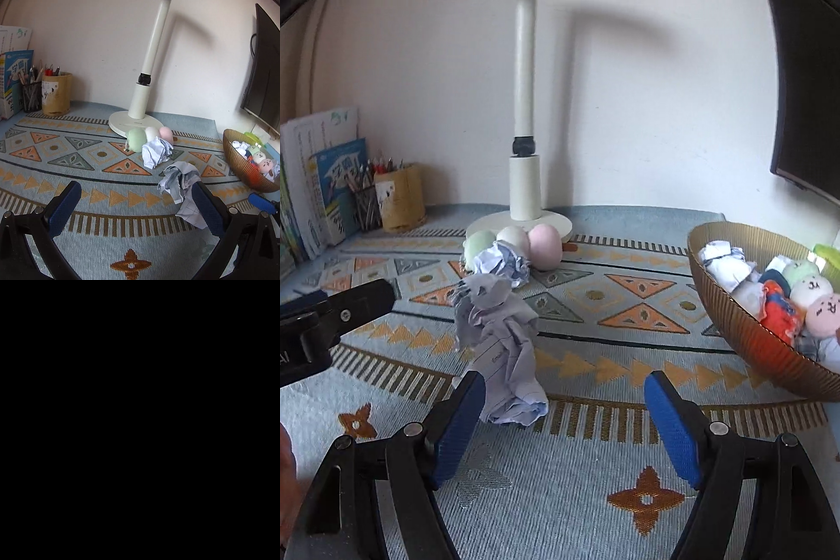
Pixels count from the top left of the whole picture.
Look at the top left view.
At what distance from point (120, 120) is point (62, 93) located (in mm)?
181

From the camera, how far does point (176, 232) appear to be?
14.0cm

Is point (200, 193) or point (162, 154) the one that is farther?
point (162, 154)

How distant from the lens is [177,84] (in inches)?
16.30

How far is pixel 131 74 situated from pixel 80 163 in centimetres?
31.2

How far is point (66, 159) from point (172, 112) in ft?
1.265

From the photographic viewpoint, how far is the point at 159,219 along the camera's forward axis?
0.508 ft

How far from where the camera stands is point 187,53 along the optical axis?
355mm

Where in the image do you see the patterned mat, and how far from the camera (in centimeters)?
[72, 172], 18.6 centimeters

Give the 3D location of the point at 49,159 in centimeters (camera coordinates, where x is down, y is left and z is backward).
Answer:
(3.3, 16.0, -19.3)

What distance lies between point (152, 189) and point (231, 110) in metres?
0.526

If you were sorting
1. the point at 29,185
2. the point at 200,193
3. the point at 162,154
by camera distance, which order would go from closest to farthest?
the point at 200,193
the point at 29,185
the point at 162,154

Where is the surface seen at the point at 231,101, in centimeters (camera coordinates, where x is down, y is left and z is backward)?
(-16.7, -39.7, -45.9)

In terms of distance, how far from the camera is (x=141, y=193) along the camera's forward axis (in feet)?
0.618

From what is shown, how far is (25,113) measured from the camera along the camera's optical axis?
29.6 centimetres

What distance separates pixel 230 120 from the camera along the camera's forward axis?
1.666 ft

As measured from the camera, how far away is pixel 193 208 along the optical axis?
0.152 meters

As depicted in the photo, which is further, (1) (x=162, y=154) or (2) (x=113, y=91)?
(2) (x=113, y=91)
